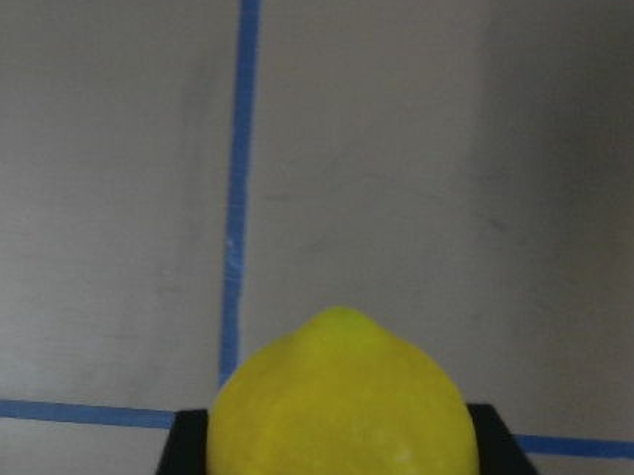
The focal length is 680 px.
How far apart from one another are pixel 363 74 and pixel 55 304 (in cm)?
19.0

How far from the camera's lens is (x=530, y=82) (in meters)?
0.331

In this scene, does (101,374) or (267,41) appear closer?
(267,41)

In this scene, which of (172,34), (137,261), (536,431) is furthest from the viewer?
(536,431)

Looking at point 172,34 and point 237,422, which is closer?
point 237,422

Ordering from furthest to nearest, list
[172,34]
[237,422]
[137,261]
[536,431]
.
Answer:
[536,431], [137,261], [172,34], [237,422]

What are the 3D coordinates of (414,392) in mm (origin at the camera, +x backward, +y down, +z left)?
(-127, 28, -18)

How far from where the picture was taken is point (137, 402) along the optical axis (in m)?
0.350

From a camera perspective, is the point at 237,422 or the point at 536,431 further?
the point at 536,431

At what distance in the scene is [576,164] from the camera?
0.340 m

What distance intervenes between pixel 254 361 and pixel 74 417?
0.249 meters

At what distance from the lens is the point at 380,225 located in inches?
13.38

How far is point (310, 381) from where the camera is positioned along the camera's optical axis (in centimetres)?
12.4

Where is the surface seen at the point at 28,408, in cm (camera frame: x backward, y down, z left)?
(-34.7, 8.8, 14.8)

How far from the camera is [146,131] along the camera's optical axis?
324 mm

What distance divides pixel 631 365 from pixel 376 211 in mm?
155

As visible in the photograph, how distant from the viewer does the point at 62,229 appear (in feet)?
1.084

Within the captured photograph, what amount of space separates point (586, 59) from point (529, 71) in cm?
2.8

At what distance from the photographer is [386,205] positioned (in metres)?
0.338

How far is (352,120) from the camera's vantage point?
0.329 m

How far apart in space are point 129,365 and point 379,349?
0.243m

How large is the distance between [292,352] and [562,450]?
28.6 cm

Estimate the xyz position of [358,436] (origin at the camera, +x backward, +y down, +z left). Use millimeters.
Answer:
(-118, 34, -7)
